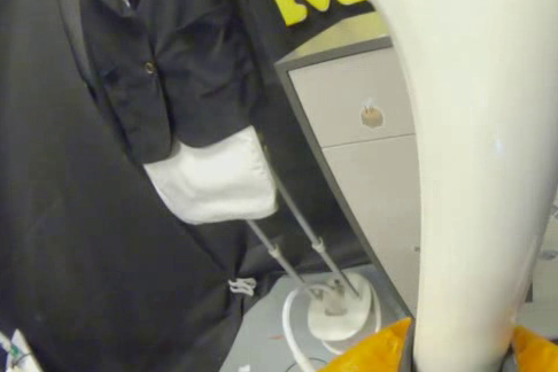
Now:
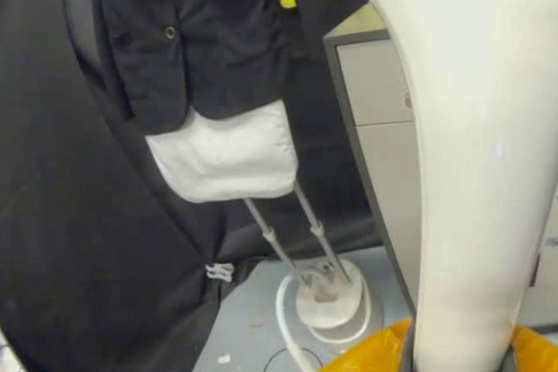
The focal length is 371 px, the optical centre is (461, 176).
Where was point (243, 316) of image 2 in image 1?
[264, 328]
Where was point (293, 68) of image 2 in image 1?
[262, 94]
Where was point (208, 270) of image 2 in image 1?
[231, 285]
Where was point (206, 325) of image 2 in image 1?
[229, 337]
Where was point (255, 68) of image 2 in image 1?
[224, 97]
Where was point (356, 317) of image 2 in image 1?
[365, 329]
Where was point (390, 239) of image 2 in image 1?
[377, 256]
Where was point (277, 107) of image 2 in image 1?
[248, 133]
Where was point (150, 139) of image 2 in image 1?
[147, 167]
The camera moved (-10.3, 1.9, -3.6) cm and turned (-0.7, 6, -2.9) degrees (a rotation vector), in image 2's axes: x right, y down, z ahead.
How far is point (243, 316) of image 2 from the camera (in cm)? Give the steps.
In image 1: (264, 328)
Lens distortion: too large to triangulate
Depth by eye ≈ 129.7 cm
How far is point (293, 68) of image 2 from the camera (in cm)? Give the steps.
In image 1: (262, 94)
Lens distortion: too large to triangulate
Depth by eye ≈ 55.4 cm
